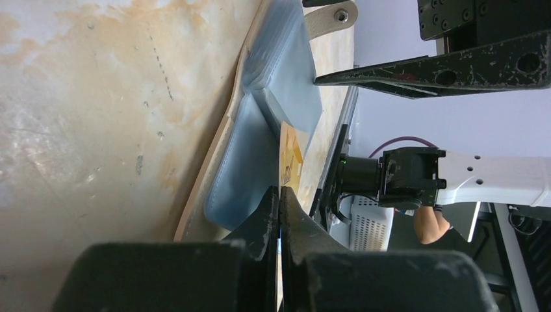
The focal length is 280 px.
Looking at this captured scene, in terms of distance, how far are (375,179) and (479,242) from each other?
4069mm

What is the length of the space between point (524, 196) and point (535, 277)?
4.03 meters

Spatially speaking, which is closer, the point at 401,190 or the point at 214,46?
the point at 214,46

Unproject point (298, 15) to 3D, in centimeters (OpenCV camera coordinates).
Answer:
(1.0, -7.5, 14.9)

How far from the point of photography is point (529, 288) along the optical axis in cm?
321.6

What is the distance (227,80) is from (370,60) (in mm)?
592

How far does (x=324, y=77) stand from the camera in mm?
179

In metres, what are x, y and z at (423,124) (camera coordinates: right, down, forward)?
(0.363, -0.080, 0.703)

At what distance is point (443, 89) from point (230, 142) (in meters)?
0.13

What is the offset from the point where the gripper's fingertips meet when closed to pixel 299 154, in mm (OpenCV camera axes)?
(12, -20, 27)

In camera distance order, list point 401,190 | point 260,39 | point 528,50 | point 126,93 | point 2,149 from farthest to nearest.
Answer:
point 401,190, point 260,39, point 528,50, point 126,93, point 2,149

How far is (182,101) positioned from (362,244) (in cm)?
83.8

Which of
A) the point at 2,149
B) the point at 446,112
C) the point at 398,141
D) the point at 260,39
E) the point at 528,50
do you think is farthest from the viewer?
the point at 398,141

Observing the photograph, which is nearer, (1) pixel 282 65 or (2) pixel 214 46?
(2) pixel 214 46

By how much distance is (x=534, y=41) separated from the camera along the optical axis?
0.11 m

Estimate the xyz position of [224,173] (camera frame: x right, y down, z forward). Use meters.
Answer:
(-0.024, 0.008, 0.122)

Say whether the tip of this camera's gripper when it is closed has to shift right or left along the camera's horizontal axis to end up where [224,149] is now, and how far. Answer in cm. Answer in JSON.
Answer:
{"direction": "left", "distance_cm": 2.4}

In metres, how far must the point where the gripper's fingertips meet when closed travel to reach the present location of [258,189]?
0.01

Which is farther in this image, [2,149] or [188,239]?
[188,239]

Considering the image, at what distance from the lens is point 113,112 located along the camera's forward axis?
78 millimetres

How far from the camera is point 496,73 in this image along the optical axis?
0.12 m

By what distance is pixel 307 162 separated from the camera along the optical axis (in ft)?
0.98

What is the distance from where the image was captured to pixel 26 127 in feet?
0.20

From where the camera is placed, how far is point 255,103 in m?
0.14

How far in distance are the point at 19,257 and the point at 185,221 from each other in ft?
0.17

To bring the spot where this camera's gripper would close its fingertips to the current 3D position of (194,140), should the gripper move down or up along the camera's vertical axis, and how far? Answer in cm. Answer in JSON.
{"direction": "up", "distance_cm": 2.6}

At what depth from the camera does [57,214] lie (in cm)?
6.7
